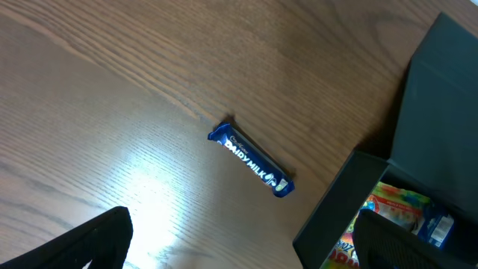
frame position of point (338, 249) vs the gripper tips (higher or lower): lower
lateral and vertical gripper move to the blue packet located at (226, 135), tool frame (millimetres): left by 19, down by 75
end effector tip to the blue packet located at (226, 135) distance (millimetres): 240
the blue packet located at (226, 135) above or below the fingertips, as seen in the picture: above
